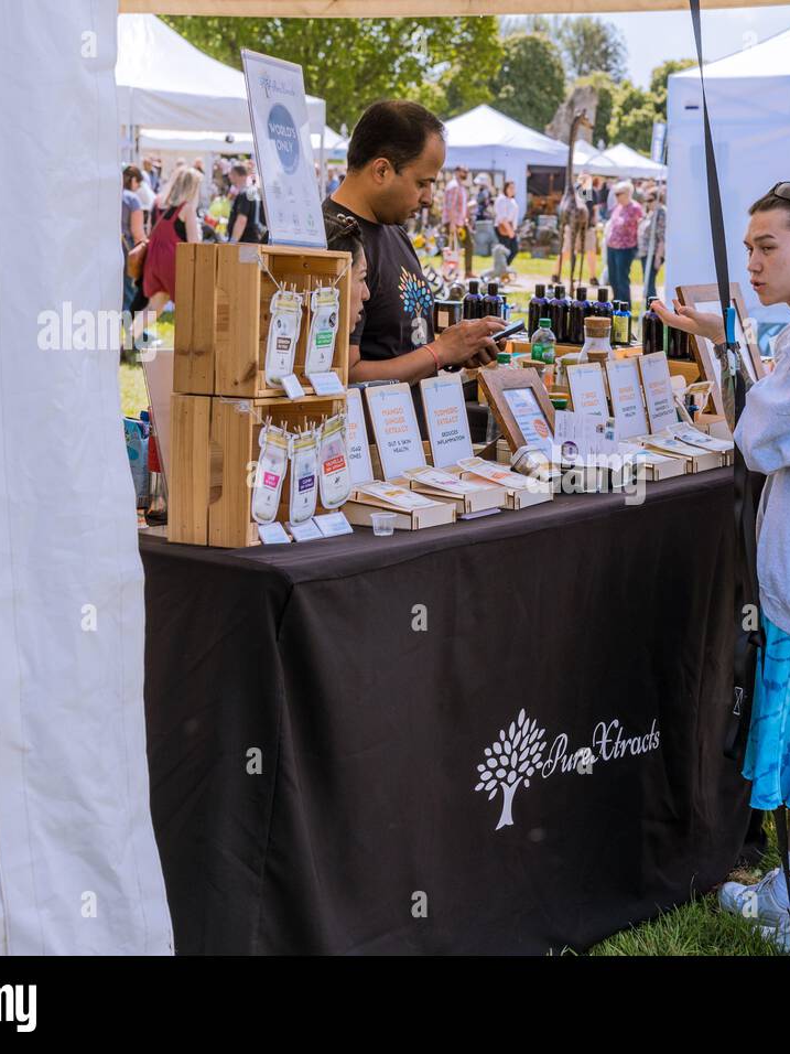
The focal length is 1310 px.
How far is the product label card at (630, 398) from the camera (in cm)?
337.3
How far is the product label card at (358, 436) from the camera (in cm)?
265.8
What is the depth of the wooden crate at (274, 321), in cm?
230.3
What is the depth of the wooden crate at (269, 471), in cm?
232.6
